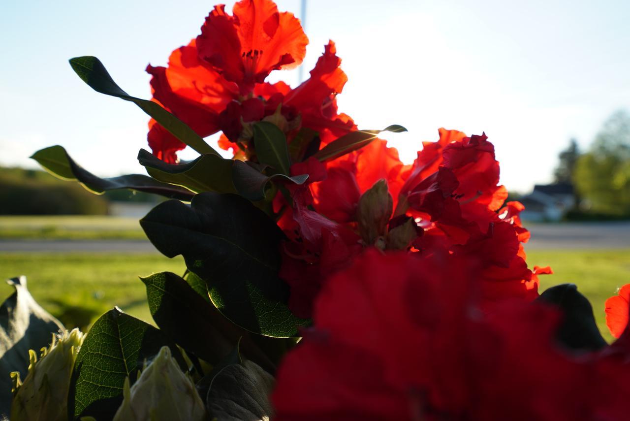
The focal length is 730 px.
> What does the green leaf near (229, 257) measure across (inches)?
1.8 in
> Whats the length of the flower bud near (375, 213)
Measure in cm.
3.5 cm
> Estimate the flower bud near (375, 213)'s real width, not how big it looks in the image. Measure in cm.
1.8 cm
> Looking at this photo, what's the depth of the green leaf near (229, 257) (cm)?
36.8 cm
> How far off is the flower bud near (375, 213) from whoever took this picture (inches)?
15.5 in
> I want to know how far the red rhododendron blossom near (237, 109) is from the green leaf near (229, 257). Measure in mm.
104 mm
